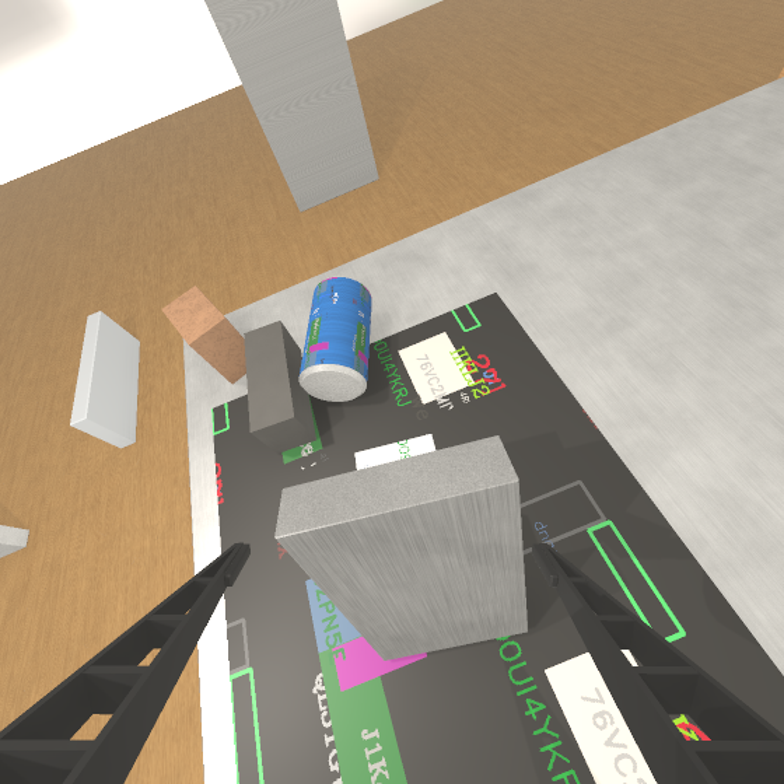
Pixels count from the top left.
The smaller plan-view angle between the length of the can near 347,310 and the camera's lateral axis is 89 degrees.
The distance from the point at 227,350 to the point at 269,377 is 0.084 m.
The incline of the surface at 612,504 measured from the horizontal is 0 degrees.
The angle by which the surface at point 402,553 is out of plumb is 19 degrees.
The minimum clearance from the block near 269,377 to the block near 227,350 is 0.010 m.
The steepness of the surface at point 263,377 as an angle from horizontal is 0 degrees.
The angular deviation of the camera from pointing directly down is 33 degrees.
